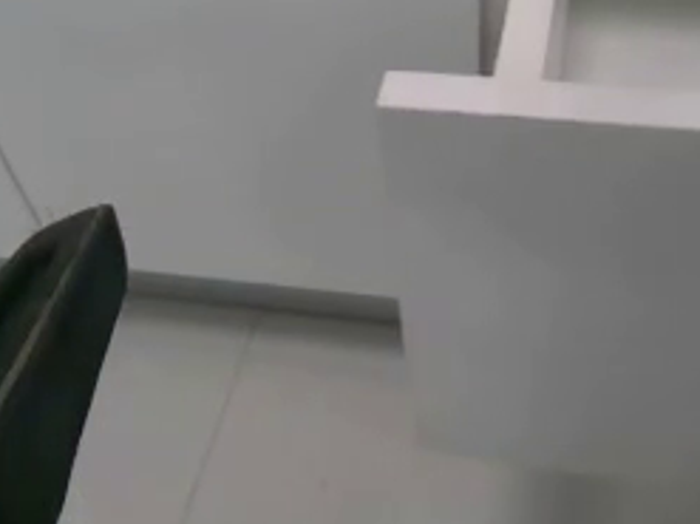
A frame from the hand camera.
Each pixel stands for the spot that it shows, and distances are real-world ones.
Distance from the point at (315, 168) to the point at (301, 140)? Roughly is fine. approx. 0.03 metres
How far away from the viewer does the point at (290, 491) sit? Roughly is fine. approx. 0.82 metres
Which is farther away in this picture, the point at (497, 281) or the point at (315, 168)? the point at (315, 168)
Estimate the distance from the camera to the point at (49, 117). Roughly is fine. approx. 0.73 metres
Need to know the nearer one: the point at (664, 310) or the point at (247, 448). the point at (664, 310)
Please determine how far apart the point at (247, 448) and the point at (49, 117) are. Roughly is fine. approx. 0.34 metres
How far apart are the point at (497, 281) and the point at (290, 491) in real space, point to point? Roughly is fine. approx. 0.54 metres
